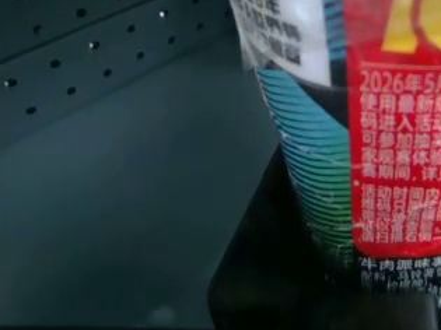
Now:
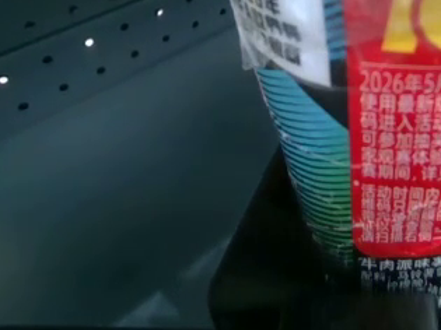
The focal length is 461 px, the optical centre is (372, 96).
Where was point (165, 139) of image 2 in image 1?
[174, 141]
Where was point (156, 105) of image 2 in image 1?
[163, 107]
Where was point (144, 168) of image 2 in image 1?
[154, 171]
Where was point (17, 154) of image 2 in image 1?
[26, 158]
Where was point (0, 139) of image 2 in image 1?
[9, 142]
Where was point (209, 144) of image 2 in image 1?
[218, 146]
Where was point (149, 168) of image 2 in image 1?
[158, 171]
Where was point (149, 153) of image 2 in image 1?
[158, 155]
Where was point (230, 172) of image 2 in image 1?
[239, 174]
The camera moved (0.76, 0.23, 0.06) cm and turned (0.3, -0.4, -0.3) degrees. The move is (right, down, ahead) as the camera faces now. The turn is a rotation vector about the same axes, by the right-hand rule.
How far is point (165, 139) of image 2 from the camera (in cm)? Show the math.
In image 1: (174, 141)
Lens distortion: small
Without the rotation = (174, 141) rotated by (-0.3, 0.4, 0.3) degrees = (177, 142)
Disparity in x = 177 − 165 = 12 px
Pixels from centre = 177 − 372 = -195 px
Depth = (focal length × move right − pixels from centre × move ahead) / disparity = (461 × 0.76 − (-195) × 0.06) / 12 = (350.36 − (-11.7)) / 12 = 362.06 / 12 = 30.2 cm
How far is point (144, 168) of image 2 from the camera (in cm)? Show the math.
In image 1: (154, 171)
Lens distortion: small
Without the rotation = (154, 171) rotated by (-0.3, 0.4, 0.3) degrees = (157, 172)
Disparity in x = 157 − 144 = 13 px
Pixels from centre = 157 − 372 = -215 px
Depth = (focal length × move right − pixels from centre × move ahead) / disparity = (461 × 0.76 − (-215) × 0.06) / 13 = (350.36 − (-12.9)) / 13 = 363.26 / 13 = 27.9 cm
